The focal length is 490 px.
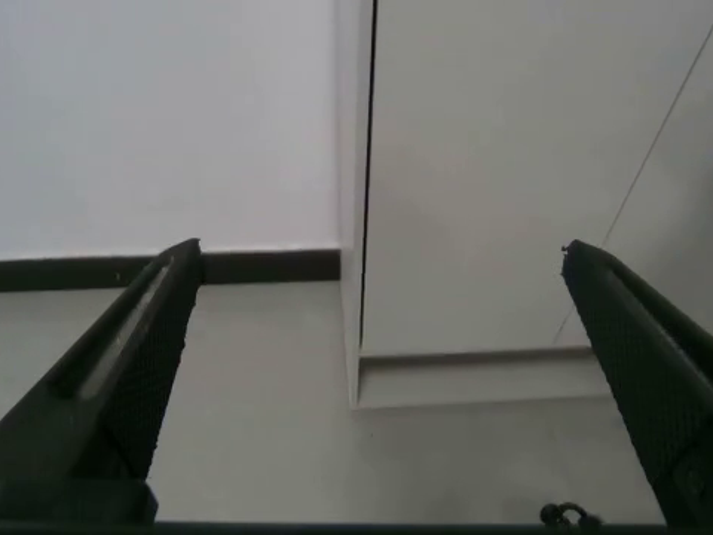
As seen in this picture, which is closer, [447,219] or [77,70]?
[447,219]

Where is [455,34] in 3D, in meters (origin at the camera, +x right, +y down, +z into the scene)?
(0.063, -0.149, 0.312)

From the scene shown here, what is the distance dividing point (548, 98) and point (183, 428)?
21.22 inches

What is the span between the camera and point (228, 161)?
0.629 meters

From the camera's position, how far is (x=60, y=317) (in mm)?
707

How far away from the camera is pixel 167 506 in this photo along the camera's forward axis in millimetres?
530

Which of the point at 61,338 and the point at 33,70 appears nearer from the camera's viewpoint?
the point at 33,70

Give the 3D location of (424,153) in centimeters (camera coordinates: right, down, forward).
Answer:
(5.1, -8.6, 36.8)

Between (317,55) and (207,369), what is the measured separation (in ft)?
1.396

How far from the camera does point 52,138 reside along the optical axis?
1.936ft

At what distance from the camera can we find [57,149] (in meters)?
0.599

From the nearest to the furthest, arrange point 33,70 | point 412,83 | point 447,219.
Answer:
1. point 412,83
2. point 447,219
3. point 33,70

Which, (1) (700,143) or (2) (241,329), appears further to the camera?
(2) (241,329)

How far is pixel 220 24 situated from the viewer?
0.525 meters

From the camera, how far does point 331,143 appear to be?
0.622 m

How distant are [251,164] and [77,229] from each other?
27.3 centimetres

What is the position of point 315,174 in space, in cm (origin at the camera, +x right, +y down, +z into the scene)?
(-5.5, -12.5, 65.3)

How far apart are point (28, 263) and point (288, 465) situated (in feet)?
1.587

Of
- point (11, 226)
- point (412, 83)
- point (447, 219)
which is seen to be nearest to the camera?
point (412, 83)

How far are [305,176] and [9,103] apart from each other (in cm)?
35.7

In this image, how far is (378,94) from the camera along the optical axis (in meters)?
0.332

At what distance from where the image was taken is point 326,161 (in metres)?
0.641

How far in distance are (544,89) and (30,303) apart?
29.69 inches
